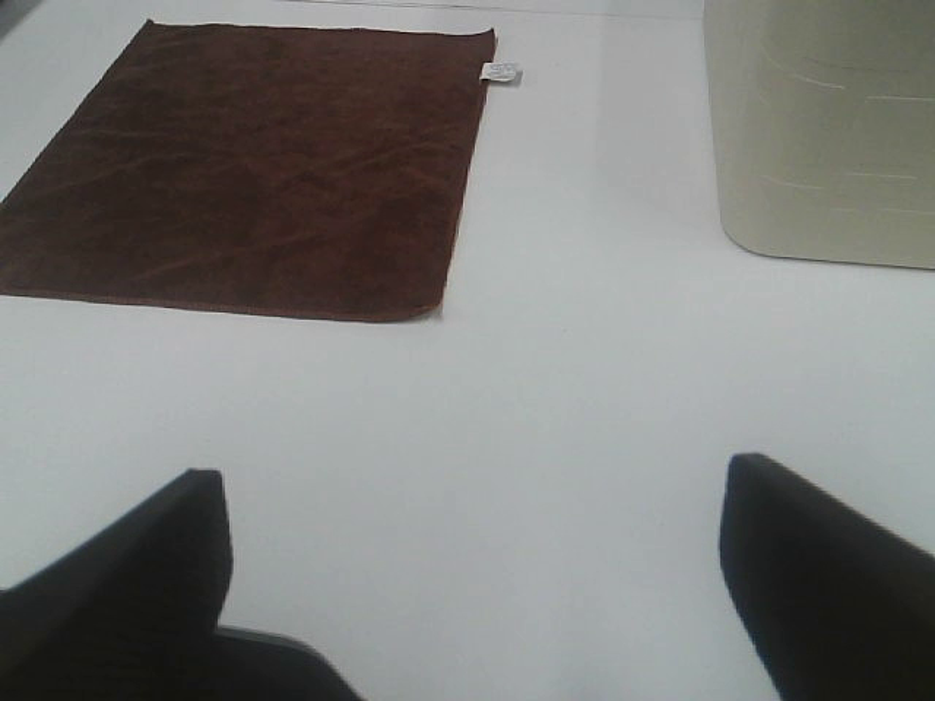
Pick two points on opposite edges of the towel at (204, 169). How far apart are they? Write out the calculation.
Real span ≈ 32.8 cm
Opposite edges: (30, 165), (467, 177)
Apparent span = √((467 − 30)² + (177 − 165)²) = 437 px
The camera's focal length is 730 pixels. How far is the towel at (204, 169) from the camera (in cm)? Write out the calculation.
Distance = focal length × real span / apparent span = 730 × 32.8 / 437 = 54.8 cm
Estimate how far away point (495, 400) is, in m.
0.41
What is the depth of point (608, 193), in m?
0.52
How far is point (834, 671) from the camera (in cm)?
8.9
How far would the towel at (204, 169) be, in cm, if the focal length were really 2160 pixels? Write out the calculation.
Distance = focal length × real span / apparent span = 2160 × 32.8 / 437 = 162.1 cm
